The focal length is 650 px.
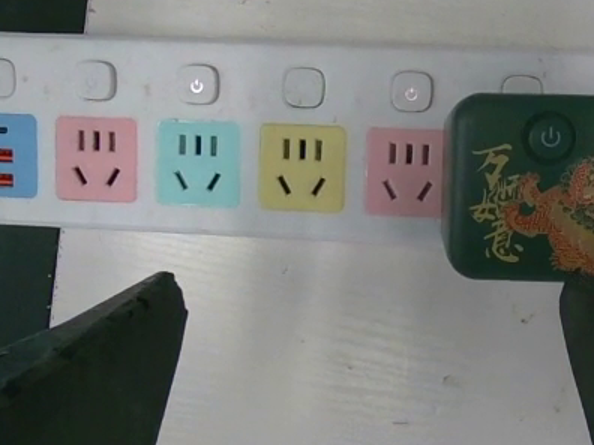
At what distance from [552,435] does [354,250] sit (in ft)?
0.39

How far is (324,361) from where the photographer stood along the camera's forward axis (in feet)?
0.94

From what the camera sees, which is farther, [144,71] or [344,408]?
[344,408]

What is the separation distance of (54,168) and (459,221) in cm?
16.6

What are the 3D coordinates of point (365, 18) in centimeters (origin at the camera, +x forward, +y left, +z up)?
(26.7, -2.8, 8.6)

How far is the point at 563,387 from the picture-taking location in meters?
0.27

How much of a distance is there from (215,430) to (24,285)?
0.11 m

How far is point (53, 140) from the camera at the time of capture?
10.44 inches

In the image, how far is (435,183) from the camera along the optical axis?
0.783ft

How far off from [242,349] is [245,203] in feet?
0.25

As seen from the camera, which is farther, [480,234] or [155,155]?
[155,155]

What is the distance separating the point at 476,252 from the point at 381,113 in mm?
78

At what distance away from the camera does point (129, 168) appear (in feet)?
0.85

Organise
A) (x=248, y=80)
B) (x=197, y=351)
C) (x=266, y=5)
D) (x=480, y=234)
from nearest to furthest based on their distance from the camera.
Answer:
(x=480, y=234) → (x=248, y=80) → (x=266, y=5) → (x=197, y=351)

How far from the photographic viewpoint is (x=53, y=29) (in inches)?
11.59

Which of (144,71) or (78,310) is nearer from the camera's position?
(144,71)

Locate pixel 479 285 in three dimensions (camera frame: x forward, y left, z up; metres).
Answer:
(0.271, -0.078, -0.027)

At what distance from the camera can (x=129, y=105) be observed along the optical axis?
25.8cm

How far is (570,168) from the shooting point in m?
0.17

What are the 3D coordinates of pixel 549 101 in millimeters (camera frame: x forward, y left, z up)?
(175, -71, 35)

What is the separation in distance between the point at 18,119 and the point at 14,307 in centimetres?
9.4

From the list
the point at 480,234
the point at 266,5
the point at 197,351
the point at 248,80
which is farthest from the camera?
the point at 197,351

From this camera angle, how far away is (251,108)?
249mm
